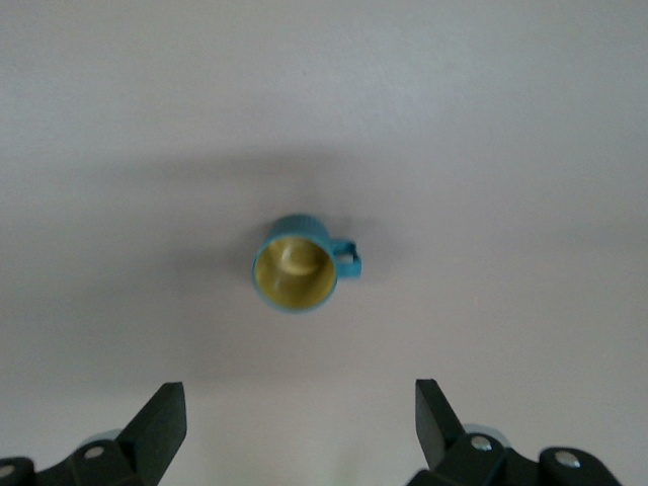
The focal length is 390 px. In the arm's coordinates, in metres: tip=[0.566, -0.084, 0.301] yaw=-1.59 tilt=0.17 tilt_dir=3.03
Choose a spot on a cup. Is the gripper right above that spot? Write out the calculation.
Cup: at (295, 275)
Going straight down, the gripper lands at: (316, 238)
Gap right in the picture ≈ -0.029 m
Gap up in the picture ≈ -0.064 m
Picture right, in the arm's axes = (cos(yaw), sin(yaw)) = (cos(-1.59), sin(-1.59)) = (-0.019, -1.000)
Picture up, in the arm's axes = (-sin(yaw), cos(yaw)) = (1.000, -0.019)
Move = gap right × picture right + gap up × picture up = -0.029 × (-0.019, -1.000) + (-0.064) × (1.000, -0.019) = (-0.063, 0.030) m
Target = tip + move = (0.566, -0.084) + (-0.063, 0.030) = (0.503, -0.054) m
Distance to move = √((-0.063)² + 0.030²) = 0.070 m
Lined up (within 0.02 m)? 0.070 ≥ 0.02, so no
